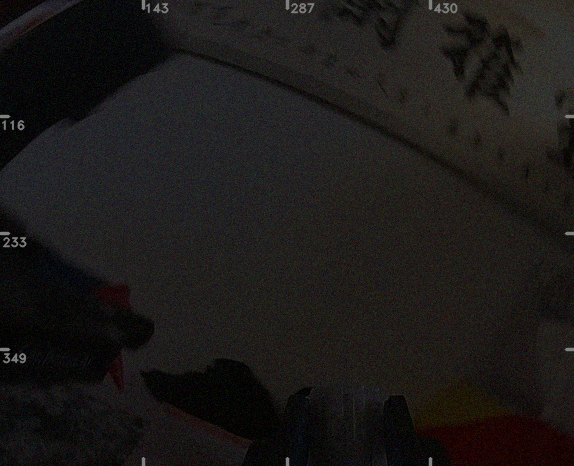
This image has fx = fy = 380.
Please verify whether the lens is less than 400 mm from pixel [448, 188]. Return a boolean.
False

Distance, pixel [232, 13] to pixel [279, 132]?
434 mm.

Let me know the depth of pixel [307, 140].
1019 mm.

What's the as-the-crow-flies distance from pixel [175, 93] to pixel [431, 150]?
745 mm.

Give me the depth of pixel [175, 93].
1002 mm.

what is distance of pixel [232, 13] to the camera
1020 mm.

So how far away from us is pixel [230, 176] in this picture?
999 mm.

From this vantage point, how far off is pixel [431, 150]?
1044 mm.

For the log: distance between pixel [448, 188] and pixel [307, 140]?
428 mm.

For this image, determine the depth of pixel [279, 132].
1015 mm.

